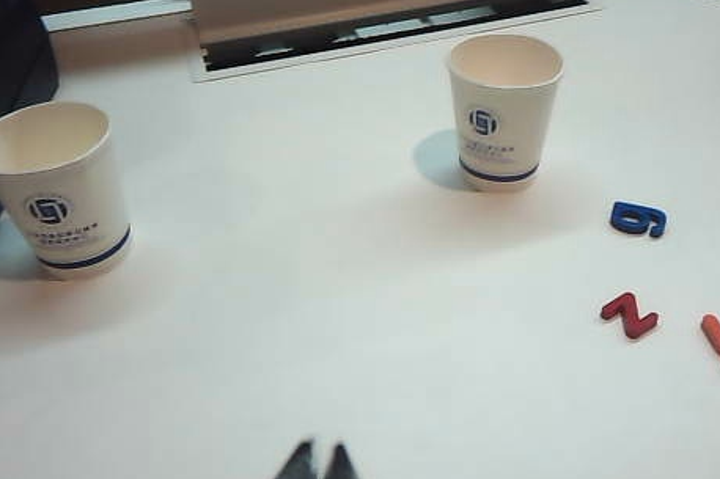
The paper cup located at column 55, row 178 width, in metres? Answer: 0.063
